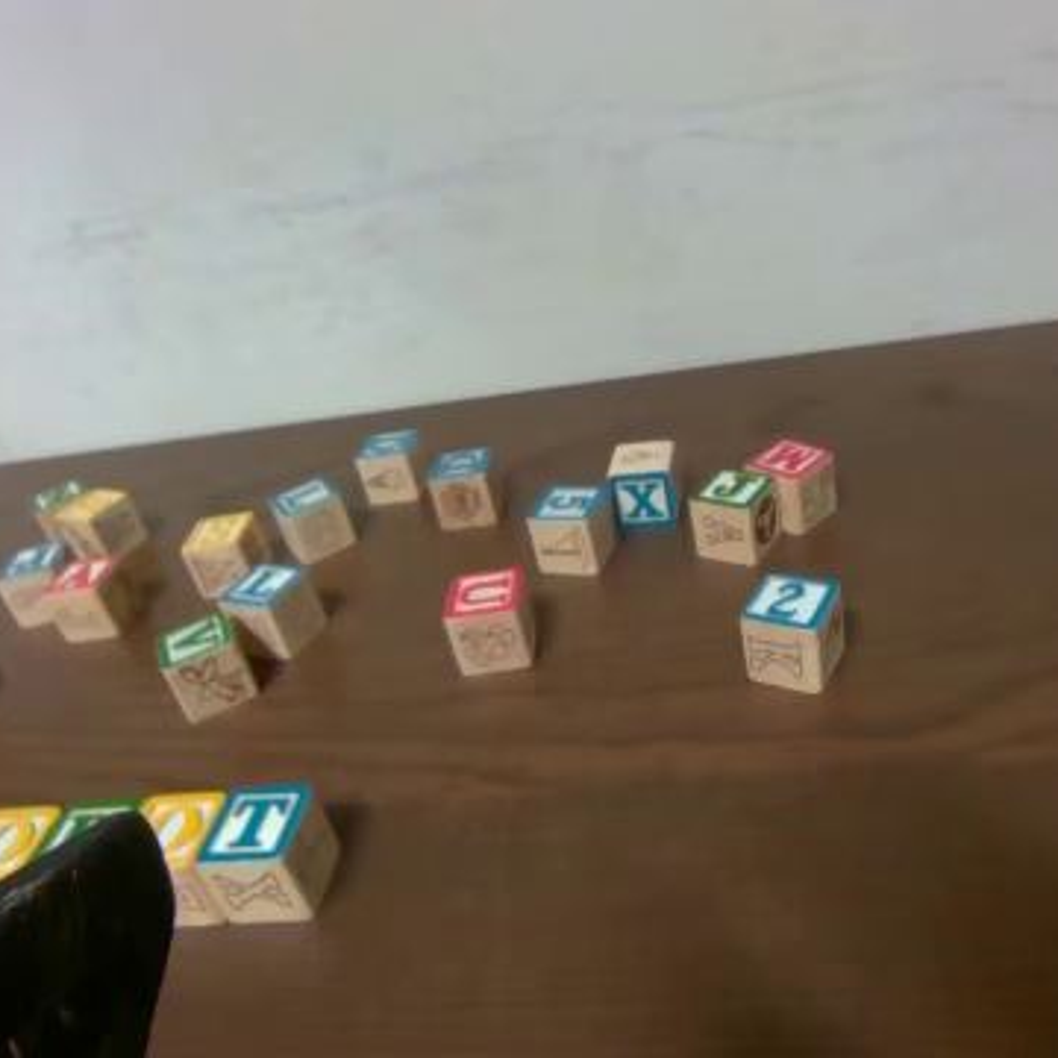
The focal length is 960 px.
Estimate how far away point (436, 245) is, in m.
0.589
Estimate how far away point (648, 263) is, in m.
0.586
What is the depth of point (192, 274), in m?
0.611
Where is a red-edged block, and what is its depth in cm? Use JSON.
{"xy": [489, 592], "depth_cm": 38.5}
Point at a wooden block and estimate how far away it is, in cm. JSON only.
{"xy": [794, 606], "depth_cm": 34.3}
